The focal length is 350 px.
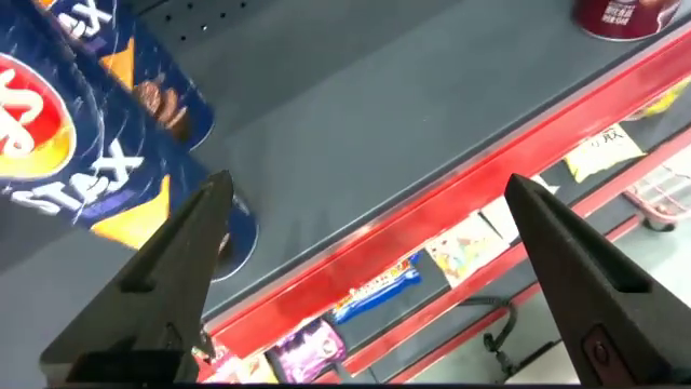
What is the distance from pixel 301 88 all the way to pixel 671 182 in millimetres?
1255

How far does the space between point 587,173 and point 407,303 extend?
15.66 inches

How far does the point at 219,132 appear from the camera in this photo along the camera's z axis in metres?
0.313

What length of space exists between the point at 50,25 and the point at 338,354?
1.837ft

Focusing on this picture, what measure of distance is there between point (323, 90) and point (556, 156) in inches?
7.68

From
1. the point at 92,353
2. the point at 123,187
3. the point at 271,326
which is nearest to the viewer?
the point at 92,353

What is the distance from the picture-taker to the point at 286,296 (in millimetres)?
239

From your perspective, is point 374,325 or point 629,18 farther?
point 374,325

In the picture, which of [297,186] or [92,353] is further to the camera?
[297,186]

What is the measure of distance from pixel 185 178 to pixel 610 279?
0.176 metres

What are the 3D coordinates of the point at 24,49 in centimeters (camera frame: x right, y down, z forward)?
(-9.9, -4.7, 11.1)

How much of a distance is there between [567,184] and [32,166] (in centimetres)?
73.3

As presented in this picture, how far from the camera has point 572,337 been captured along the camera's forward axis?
9.1 cm

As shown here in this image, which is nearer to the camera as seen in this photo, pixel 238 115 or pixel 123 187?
pixel 123 187

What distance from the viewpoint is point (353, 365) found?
597 mm

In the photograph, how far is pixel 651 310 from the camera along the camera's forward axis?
0.245 ft

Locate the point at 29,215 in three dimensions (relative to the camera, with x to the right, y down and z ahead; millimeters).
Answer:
(-276, 13, 316)

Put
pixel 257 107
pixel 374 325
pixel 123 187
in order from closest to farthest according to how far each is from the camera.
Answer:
pixel 123 187
pixel 257 107
pixel 374 325

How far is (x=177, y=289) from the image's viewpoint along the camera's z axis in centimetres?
8.4

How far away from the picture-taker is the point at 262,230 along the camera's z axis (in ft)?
0.842

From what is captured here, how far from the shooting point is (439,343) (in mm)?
928

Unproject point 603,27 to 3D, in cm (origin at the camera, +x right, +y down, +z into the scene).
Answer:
(19.8, -13.2, 26.8)

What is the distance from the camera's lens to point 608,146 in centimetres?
64.1
